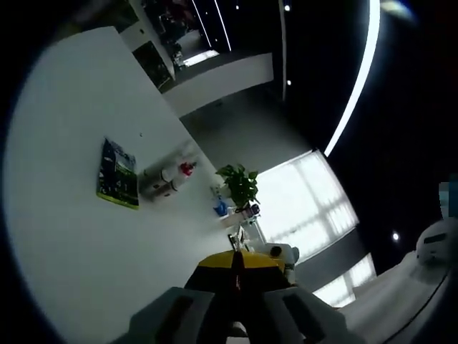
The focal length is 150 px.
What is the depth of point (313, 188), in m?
2.46
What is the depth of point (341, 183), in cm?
235.9
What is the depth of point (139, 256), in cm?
22.4
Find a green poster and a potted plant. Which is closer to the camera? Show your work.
Green poster: pixel (117, 175), depth ≈ 25.2 cm
Potted plant: pixel (239, 185), depth ≈ 113.9 cm
Comparison: 25.2 < 113.9
Answer: green poster
